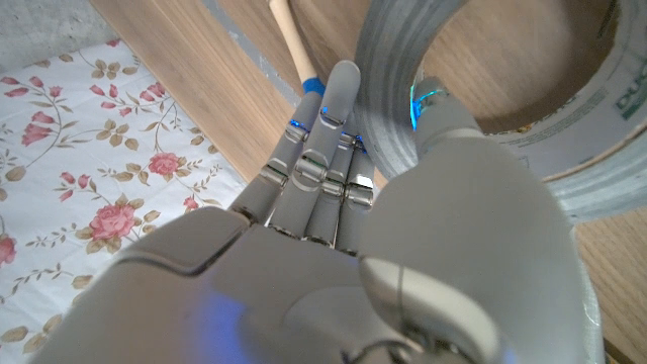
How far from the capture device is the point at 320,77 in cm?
19.4

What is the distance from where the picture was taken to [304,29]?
0.182 m

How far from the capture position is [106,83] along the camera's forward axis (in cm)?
39.8

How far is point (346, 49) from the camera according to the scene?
0.563 feet

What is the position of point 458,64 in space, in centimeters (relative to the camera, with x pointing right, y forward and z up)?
(8.7, 14.0, 7.1)

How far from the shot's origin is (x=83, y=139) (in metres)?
0.356

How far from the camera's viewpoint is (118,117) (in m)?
0.390

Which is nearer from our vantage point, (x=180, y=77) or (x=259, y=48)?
(x=259, y=48)

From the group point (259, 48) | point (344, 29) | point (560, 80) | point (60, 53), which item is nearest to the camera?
point (560, 80)

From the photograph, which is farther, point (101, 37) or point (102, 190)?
point (101, 37)

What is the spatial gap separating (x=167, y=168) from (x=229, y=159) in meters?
0.129

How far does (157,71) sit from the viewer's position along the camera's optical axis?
345 millimetres

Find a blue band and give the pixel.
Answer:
(314, 87)

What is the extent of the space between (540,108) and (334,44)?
0.138 metres

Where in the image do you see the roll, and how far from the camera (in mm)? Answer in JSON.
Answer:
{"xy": [526, 111], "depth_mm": 132}

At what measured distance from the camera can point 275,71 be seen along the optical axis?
0.737ft

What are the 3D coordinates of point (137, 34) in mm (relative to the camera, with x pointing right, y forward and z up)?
(-262, 324, 204)

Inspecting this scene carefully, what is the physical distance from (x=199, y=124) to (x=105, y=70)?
22.2 cm
